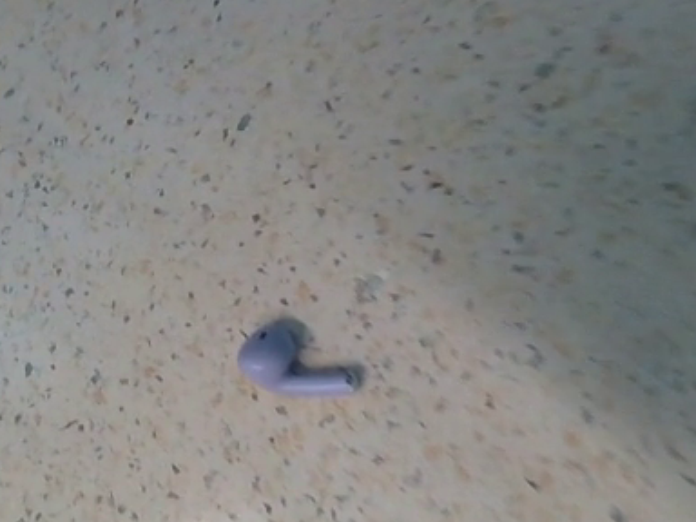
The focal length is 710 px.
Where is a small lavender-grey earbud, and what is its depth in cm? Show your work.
Location: (265, 359)
Edges: (251, 335), (331, 396)
Size in the image = √((331 - 251)² + (396 - 335)²) = 101 px
Real size ≈ 2.7 cm
Distance from the camera = focal length · real size / size in the image = 710 · 2.7 / 101 = 19.0 cm
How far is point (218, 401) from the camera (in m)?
0.202
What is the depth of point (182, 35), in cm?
22.2
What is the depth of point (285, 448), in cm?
19.3
